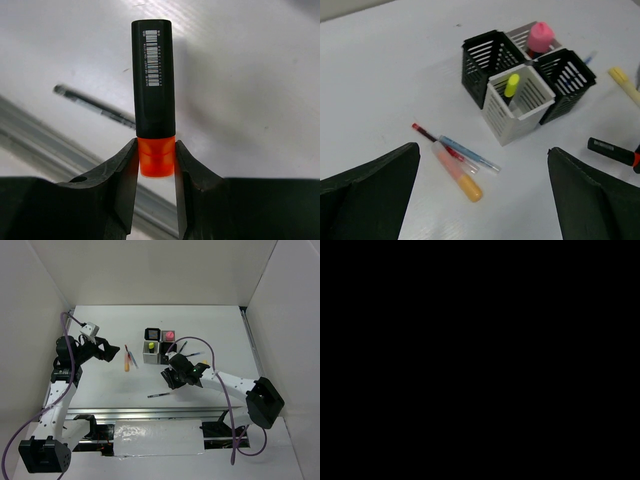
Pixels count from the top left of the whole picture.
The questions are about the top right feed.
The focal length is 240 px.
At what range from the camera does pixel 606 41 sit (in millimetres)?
602

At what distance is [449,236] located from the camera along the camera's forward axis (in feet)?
1.166

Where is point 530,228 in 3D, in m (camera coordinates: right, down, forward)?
(0.079, 0.171, 0.371)

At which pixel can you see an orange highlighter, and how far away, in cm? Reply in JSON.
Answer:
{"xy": [458, 174], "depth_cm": 39.0}

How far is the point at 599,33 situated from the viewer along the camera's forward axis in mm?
616

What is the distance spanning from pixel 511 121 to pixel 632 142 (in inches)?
11.23

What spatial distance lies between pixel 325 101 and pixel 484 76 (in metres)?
0.296

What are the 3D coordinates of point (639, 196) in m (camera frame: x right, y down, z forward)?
(0.048, 0.023, 0.068)

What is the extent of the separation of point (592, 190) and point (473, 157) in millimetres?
338

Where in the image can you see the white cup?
(524,111)

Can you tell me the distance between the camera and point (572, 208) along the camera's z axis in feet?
0.335

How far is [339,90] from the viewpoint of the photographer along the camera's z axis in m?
0.457

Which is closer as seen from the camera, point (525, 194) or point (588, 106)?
point (525, 194)

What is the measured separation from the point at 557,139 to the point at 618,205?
1.318 feet

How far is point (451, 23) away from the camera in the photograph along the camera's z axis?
57.4cm

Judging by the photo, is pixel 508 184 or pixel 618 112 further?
pixel 618 112

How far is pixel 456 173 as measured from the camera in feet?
1.280

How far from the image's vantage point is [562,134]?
0.457 metres

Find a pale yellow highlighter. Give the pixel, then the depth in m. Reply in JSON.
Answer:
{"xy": [628, 86], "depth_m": 0.520}

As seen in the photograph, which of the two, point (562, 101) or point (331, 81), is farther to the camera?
point (331, 81)
